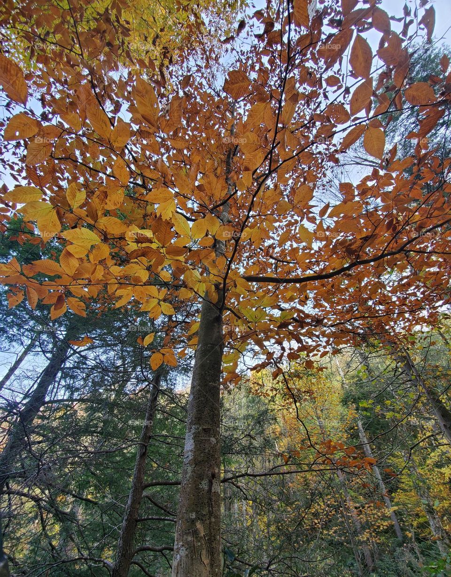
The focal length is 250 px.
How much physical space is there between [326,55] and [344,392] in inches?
623

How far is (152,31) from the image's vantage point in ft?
11.8

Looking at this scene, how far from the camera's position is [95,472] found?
4.14m

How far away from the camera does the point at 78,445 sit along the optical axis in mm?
3004

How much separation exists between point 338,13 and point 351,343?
130 inches

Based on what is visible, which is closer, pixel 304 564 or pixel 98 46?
pixel 98 46

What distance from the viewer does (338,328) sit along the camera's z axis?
2.26 m

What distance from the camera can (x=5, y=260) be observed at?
6664mm

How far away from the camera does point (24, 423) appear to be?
2781mm

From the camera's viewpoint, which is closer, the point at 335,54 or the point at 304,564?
the point at 335,54

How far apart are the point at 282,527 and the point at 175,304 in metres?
2.96

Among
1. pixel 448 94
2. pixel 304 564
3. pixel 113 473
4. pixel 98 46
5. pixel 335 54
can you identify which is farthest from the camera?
pixel 304 564

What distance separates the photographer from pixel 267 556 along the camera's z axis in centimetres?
285

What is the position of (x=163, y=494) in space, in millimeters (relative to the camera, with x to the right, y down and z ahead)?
(-1203, 3969, 4844)

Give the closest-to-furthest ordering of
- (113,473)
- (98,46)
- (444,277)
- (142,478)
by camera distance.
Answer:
(98,46), (142,478), (444,277), (113,473)

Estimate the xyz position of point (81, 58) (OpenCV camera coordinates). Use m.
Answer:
(-0.95, -1.52, 1.65)

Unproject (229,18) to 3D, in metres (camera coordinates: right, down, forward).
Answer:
(0.06, -4.18, 3.88)

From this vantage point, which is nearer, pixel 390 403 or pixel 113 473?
pixel 113 473

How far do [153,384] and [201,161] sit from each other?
7.50 feet

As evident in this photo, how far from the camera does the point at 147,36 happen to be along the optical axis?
3.54 metres

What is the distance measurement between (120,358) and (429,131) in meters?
4.15

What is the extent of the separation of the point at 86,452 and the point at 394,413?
5.47m

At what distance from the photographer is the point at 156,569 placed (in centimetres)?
651
